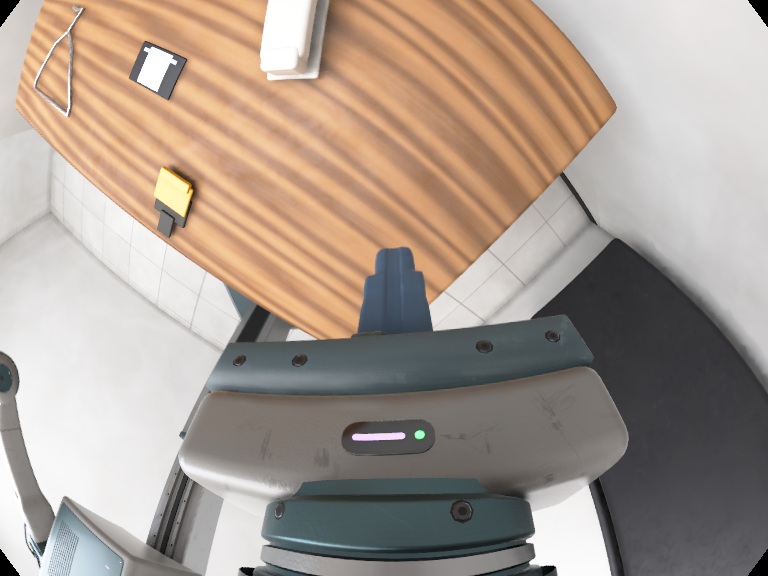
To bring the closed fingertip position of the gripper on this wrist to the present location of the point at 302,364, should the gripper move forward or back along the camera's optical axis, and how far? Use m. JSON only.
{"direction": "back", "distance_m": 0.091}

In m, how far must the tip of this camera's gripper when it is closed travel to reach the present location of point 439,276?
0.237

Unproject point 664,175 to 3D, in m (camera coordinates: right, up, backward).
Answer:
(0.590, 0.236, -0.339)

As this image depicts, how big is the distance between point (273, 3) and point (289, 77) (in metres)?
0.093

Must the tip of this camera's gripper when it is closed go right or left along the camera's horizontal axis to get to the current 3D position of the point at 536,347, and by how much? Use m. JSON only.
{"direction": "right", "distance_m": 0.034}

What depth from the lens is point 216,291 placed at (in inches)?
54.95

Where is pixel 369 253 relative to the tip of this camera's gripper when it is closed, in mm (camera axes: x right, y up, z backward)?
(-26, 31, -208)

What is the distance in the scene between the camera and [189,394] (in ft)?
4.253

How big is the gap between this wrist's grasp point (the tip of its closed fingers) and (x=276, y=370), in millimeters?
106

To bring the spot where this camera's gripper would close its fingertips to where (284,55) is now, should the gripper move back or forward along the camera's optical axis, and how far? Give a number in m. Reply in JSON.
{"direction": "forward", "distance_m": 0.027}

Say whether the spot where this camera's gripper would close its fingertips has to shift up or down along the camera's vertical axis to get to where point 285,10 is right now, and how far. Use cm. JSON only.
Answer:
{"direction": "up", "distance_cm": 25.5}

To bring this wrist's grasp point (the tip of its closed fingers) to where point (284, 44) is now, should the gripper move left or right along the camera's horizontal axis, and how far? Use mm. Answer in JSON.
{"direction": "left", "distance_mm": 103}

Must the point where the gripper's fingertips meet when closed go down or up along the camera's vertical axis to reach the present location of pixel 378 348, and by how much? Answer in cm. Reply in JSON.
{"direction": "down", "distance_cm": 3.1}

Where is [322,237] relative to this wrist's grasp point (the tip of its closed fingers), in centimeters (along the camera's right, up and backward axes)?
(-8.8, 5.2, -19.6)

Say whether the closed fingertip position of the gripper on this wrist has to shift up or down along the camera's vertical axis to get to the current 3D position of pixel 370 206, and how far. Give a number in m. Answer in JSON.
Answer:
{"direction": "up", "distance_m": 0.086}

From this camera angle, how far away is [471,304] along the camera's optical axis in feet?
4.610

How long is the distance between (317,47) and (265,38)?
0.061m

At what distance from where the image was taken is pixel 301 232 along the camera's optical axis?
35.5 centimetres

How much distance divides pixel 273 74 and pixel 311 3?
0.088 metres

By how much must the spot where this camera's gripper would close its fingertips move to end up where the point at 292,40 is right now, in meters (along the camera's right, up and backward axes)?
(-0.095, 0.223, -0.021)
